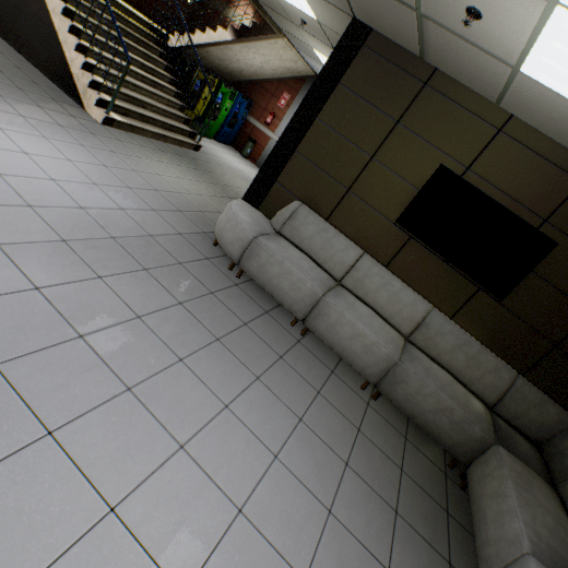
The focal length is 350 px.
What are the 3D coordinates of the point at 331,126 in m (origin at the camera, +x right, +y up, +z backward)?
(0.63, 2.07, -4.43)

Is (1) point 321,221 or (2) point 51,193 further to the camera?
(1) point 321,221

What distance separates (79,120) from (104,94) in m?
1.07

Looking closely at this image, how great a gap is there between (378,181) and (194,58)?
8.03m

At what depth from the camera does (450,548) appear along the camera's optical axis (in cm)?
286

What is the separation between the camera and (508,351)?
13.4 ft

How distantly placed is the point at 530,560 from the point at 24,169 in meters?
5.32

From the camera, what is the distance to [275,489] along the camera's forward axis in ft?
7.79

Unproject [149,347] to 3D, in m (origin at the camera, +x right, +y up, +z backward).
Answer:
(-1.01, -0.47, -2.70)

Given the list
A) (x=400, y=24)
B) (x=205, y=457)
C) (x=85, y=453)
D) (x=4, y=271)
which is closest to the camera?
(x=85, y=453)

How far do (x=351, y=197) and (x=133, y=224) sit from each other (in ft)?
8.74

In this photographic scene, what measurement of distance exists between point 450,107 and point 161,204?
385 cm

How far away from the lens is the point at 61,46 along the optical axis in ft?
20.1

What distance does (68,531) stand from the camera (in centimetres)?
163

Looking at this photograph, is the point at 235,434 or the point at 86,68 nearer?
the point at 235,434

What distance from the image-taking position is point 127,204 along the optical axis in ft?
13.9

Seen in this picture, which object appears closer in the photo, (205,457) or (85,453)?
(85,453)

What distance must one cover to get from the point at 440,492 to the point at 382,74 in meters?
4.57

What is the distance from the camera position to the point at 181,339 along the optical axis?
117 inches

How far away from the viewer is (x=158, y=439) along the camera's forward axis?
86.1 inches

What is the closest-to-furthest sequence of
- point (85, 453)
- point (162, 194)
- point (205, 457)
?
point (85, 453) → point (205, 457) → point (162, 194)

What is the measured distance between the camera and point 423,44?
11.4 feet

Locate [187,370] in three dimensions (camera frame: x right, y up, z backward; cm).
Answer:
(-73, -65, -274)
